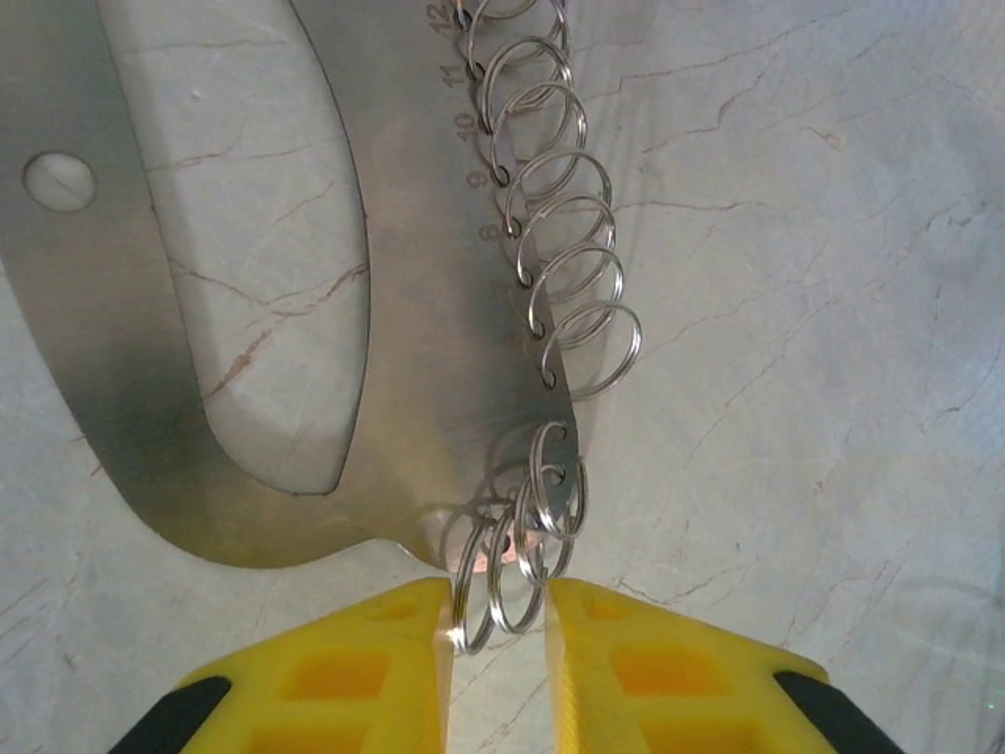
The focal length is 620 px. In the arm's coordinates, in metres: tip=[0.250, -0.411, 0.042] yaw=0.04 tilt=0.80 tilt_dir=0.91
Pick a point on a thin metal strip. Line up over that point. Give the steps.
Thin metal strip: pixel (451, 385)
Where the gripper would land: (435, 589)
Error right in the image ≈ 0.001 m
Error up in the image ≈ 0.036 m
Image right, in the arm's axes = (cos(yaw), sin(yaw)) = (cos(0.04), sin(0.04)) = (0.999, 0.040)
Image up, in the arm's axes = (-sin(yaw), cos(yaw)) = (-0.040, 0.999)
Move = error right · image right + error up · image up = 0.001 · (0.999, 0.040) + 0.036 · (-0.040, 0.999) = (0.000, 0.036) m
Goal = tip + move = (0.250, -0.411) + (0.000, 0.036) = (0.250, -0.375) m
Length of the move = √(0.000² + 0.036²) = 0.036 m
Lined up already (within 0.02 m)? 0.036 ≥ 0.02, so no
